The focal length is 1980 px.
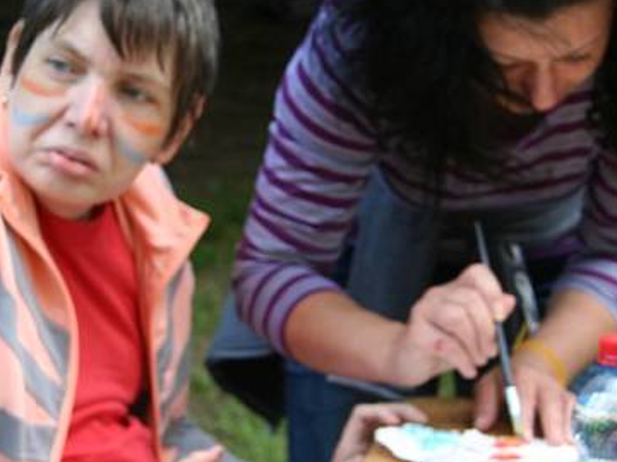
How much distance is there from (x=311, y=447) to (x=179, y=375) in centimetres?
74

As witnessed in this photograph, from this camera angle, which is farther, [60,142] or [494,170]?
[494,170]

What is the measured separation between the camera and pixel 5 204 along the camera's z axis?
2.28m

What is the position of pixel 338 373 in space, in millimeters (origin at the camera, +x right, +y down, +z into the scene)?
(44, 209, 2887)

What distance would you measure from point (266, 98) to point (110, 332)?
6754 millimetres

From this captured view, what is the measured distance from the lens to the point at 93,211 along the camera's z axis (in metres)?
2.54

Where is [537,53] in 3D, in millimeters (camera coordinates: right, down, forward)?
(307, -238, 2666)

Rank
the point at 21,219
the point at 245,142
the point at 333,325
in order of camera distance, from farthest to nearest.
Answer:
the point at 245,142 → the point at 333,325 → the point at 21,219

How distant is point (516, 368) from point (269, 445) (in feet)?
7.49

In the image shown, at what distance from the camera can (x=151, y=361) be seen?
8.41 ft

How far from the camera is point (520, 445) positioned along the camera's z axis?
8.49 ft

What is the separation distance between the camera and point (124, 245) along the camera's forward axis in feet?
8.43

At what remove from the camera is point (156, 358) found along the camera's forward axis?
2564mm

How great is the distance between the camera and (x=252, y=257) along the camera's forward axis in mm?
3014

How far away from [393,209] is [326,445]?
441 mm

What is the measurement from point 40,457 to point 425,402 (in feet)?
2.35

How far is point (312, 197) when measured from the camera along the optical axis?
297 cm

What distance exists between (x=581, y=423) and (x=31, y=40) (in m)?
0.81

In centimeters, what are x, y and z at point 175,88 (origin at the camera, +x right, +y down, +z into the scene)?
(-16, -18, 245)

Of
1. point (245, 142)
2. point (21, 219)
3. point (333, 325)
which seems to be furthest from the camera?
point (245, 142)

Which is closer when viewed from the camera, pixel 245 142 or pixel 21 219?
pixel 21 219

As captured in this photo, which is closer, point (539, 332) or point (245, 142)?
point (539, 332)

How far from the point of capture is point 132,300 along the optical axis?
101 inches
